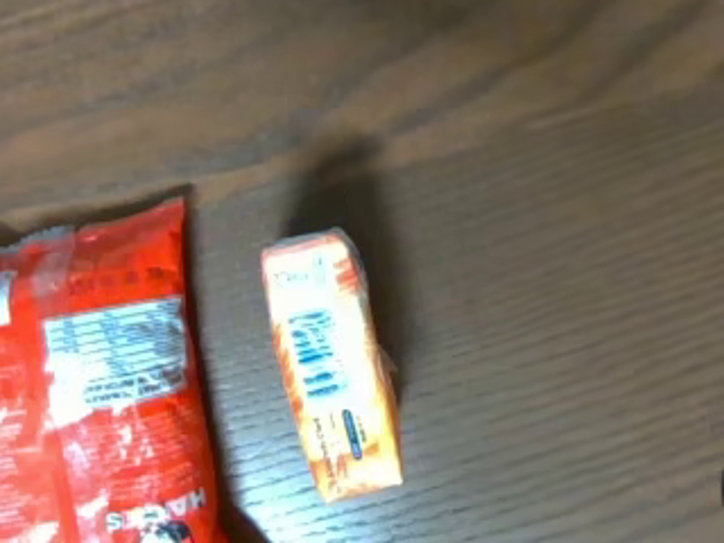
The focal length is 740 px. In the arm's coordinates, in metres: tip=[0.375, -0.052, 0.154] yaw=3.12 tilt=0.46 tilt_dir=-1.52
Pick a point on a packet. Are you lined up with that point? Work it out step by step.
Packet: pixel (326, 347)
Spot straight below the gripper: (353, 359)
Error right in the picture: about -0.008 m
Error up in the picture: about 0.004 m
Picture right, in the arm's axes = (cos(yaw), sin(yaw)) = (cos(3.12), sin(3.12)) = (-1.000, 0.022)
Picture up, in the arm's axes = (-sin(yaw), cos(yaw)) = (-0.022, -1.000)
Move = error right * picture right + error up * picture up = -0.008 * (-1.000, 0.022) + 0.004 * (-0.022, -1.000) = (0.008, -0.004) m
Target = tip + move = (0.375, -0.052) + (0.008, -0.004) = (0.383, -0.056) m
Length of the move = sqrt(0.008^2 + (-0.004)^2) = 0.009 m
Lined up (within 0.02 m)? 0.009 < 0.02, so yes
